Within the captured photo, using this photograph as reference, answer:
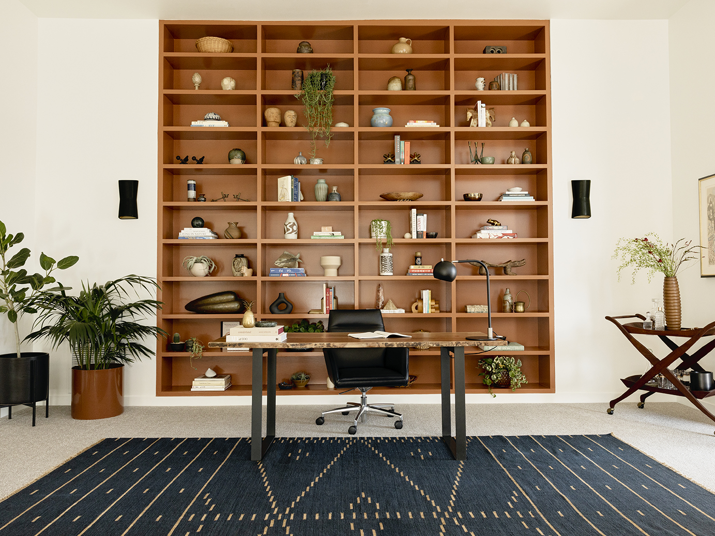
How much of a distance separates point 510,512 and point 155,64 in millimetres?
4690

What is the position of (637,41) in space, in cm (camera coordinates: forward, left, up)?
(449, -273, 221)

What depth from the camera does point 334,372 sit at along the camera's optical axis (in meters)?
3.35

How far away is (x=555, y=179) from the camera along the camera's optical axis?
175 inches

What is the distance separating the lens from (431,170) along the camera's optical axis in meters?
4.56

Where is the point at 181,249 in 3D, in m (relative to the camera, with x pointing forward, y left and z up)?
(4.62, 1.77, 0.18)

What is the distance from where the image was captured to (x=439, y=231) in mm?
4683

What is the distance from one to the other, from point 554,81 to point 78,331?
4.80 m

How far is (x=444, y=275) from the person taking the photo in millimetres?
2990

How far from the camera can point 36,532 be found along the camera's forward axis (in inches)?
79.4

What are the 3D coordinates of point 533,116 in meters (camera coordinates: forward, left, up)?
(4.73, -1.81, 1.56)

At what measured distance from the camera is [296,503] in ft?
7.54

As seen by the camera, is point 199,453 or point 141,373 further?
point 141,373

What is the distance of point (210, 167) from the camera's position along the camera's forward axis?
14.3 ft

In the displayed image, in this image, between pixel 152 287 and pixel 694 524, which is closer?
pixel 694 524

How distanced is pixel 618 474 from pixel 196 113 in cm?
466

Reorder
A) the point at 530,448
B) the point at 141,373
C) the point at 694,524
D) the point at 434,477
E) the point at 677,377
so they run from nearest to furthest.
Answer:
the point at 694,524, the point at 434,477, the point at 530,448, the point at 677,377, the point at 141,373

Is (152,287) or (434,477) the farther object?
(152,287)

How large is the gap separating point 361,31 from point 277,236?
7.15 ft

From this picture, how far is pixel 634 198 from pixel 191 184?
4285mm

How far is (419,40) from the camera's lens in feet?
15.4

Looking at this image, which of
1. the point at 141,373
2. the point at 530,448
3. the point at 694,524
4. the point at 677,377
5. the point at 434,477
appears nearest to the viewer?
the point at 694,524

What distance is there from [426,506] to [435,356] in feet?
7.88
